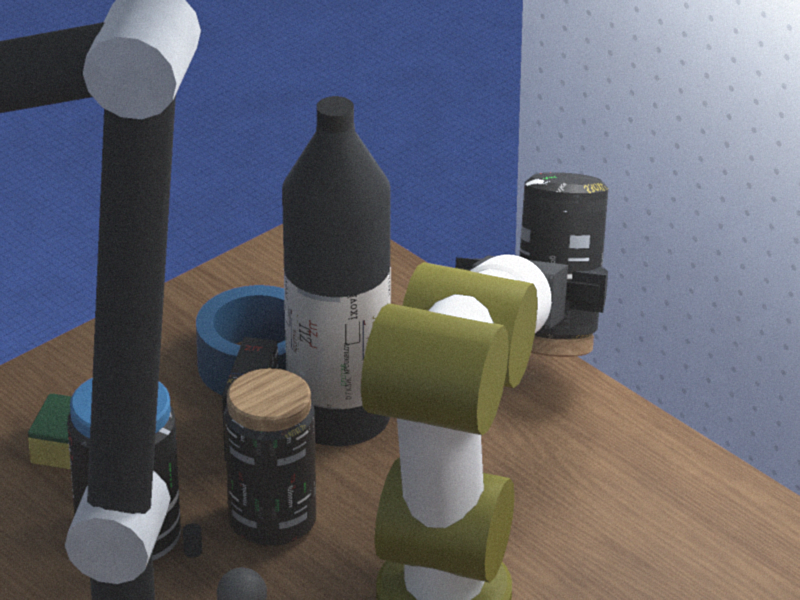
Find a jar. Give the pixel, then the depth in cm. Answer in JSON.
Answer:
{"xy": [270, 457], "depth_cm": 238.3}

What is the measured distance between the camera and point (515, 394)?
102.65 inches

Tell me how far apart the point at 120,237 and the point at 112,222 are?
0.012 meters

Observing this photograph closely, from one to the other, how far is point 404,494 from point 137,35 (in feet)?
1.733

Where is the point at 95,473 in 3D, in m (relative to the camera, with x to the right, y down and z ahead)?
(-0.214, 0.122, 2.127)

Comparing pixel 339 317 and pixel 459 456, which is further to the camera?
pixel 339 317

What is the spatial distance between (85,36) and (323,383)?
646mm

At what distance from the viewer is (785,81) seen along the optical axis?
106.39 inches

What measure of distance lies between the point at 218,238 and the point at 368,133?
0.335 metres

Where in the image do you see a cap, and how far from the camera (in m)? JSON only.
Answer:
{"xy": [192, 540], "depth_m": 2.422}

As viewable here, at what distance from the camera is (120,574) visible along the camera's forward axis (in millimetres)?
2159

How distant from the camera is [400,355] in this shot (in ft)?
7.110

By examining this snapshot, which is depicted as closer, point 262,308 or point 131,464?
point 131,464

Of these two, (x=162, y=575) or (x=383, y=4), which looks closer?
(x=162, y=575)

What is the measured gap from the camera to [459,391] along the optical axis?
7.075 feet

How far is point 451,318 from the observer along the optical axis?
2.190 m

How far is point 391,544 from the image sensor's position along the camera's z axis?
7.541 feet

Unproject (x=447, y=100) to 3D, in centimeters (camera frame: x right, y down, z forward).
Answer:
(7.0, -29.3, 443.4)

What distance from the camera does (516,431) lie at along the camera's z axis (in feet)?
8.418
